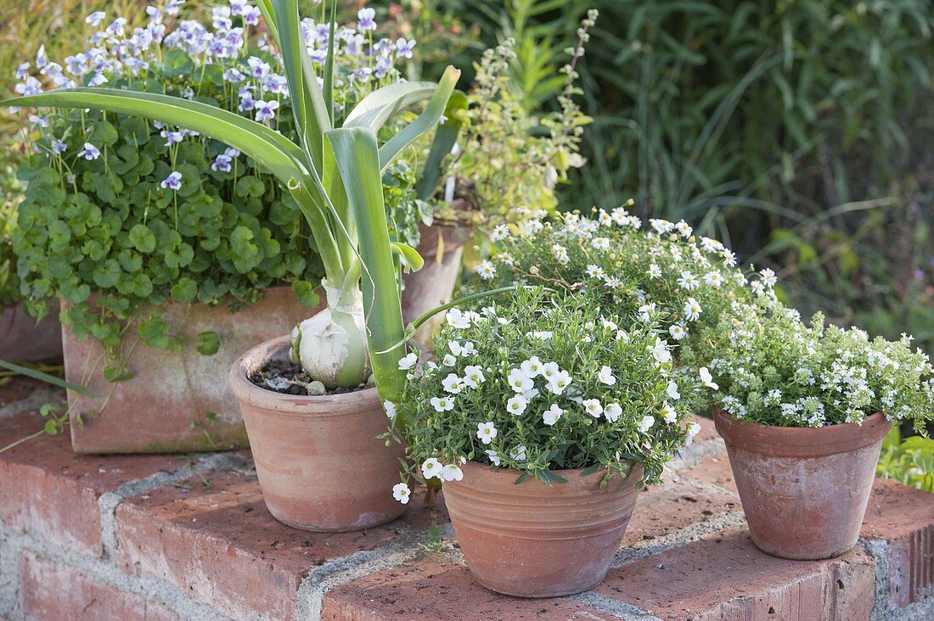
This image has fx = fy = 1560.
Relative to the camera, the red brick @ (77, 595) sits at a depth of 1.37 m.
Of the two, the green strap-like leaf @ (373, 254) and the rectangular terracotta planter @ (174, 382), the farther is the rectangular terracotta planter.
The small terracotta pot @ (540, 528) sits 1.11 m from the camera.
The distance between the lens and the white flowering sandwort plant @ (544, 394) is 1.09 m.
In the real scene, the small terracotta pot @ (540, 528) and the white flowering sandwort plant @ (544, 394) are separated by 0.10 m, point to point.
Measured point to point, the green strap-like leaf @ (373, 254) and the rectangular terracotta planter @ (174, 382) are 0.33 m apart.
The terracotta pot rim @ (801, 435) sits 1.16 m from the camera.
